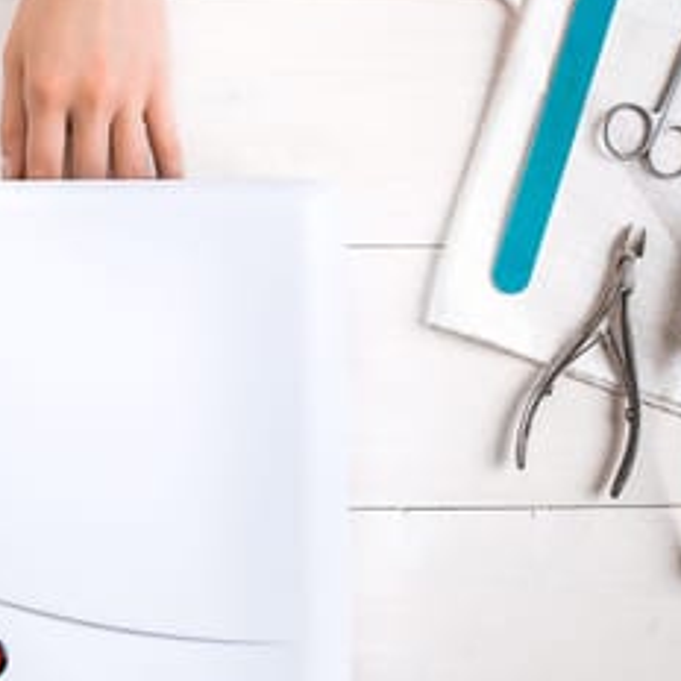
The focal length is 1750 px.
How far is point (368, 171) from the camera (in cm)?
85.5
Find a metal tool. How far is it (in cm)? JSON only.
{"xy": [617, 350], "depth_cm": 84.4}
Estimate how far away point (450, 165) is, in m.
0.855
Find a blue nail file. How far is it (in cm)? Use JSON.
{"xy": [559, 118], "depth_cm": 84.7}
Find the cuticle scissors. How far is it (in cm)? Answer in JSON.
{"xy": [661, 113], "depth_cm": 84.6}
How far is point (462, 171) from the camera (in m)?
0.855
